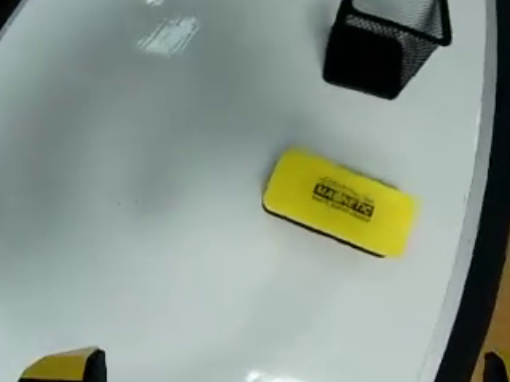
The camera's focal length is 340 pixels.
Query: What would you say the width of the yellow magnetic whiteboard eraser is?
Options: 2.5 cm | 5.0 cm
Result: 5.0 cm
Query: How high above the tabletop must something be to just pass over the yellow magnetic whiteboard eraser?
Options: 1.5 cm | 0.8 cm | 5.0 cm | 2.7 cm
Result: 2.7 cm
